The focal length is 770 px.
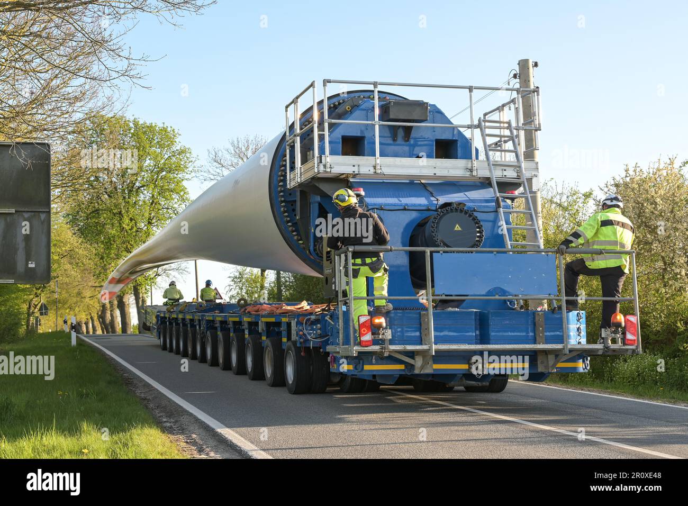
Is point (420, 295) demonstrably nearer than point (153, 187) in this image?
Yes

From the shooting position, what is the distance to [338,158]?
1070 centimetres

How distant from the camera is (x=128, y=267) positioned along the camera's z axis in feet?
81.5

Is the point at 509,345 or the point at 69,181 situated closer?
the point at 509,345

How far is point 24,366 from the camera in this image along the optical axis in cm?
1812

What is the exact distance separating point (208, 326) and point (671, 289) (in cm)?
1013

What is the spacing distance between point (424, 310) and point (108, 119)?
946 centimetres

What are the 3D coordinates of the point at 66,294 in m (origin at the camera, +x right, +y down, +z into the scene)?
(-20.12, 2.97, 55.78)

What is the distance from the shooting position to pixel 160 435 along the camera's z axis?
7828mm

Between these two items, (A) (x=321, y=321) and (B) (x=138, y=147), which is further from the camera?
(B) (x=138, y=147)

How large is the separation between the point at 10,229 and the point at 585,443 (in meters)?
5.80

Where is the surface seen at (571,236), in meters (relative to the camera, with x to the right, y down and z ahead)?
(2.89, -0.20, 9.77)

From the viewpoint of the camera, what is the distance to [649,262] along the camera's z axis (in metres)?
16.2

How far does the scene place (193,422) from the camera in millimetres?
9156

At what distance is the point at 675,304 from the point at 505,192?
597 centimetres

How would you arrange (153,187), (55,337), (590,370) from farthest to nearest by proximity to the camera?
(153,187) > (55,337) > (590,370)

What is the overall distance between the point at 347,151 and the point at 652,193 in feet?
27.3

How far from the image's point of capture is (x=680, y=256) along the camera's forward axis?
1560cm

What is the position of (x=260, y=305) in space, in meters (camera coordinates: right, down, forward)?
(-1.56, 0.99, 14.44)

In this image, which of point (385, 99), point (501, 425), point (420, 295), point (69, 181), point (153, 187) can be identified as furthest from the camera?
point (153, 187)

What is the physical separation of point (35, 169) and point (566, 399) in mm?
7907

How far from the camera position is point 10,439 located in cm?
748

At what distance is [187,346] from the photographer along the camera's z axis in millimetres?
20266
